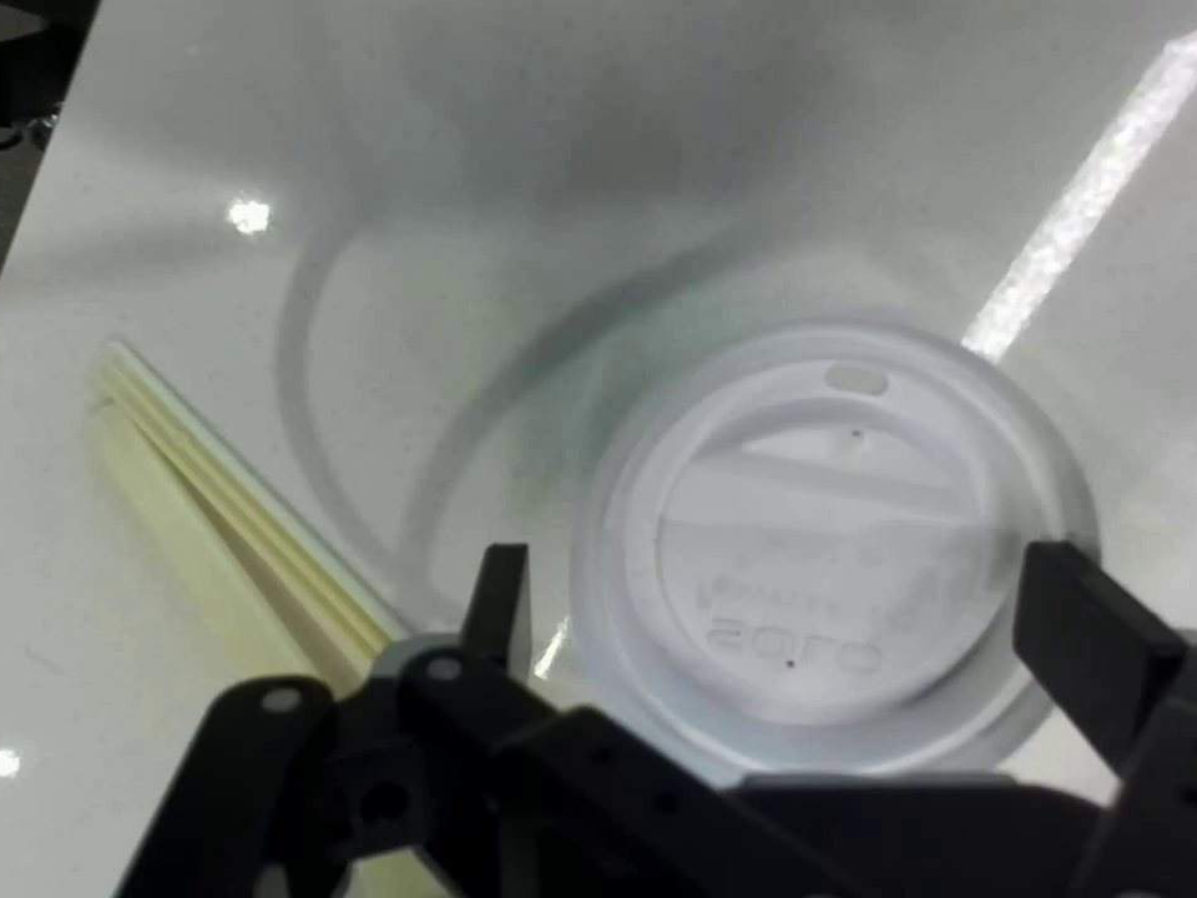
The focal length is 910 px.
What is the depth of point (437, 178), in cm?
17.0
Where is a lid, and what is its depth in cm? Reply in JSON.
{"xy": [837, 478], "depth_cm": 16.7}
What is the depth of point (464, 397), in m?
0.180
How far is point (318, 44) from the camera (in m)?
0.167
